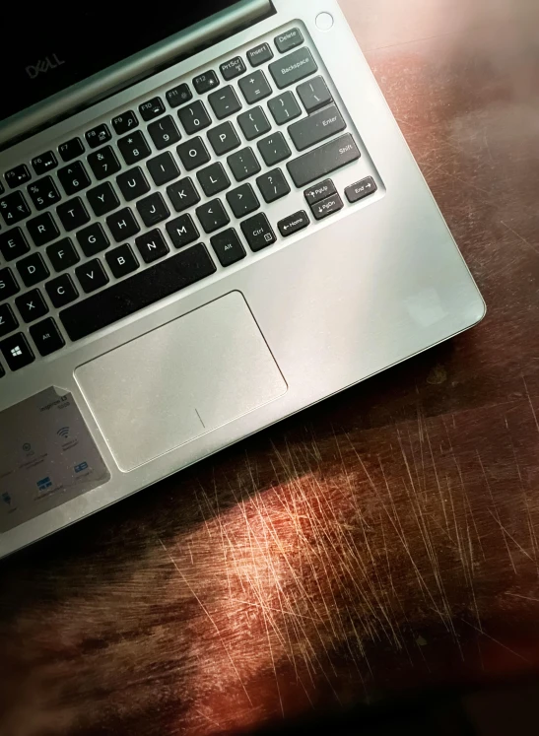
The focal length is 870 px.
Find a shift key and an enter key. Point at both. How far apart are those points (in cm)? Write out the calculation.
Shift key: at (323, 161), depth ≈ 46.7 cm
Enter key: at (316, 127), depth ≈ 46.8 cm
Offset across the image ≈ 1.9 cm
Depth offset = 46.8 − 46.7 = 0.1 cm
Distance = √(offset across the image² + depth offset²) = √(1.9² + 0.1²) = 1.9 cm
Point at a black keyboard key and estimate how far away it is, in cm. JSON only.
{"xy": [137, 293], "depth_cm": 48.0}
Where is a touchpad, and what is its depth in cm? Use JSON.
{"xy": [181, 380], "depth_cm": 48.4}
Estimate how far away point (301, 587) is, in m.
0.520
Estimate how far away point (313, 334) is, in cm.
47.5
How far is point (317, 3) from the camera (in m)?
0.470
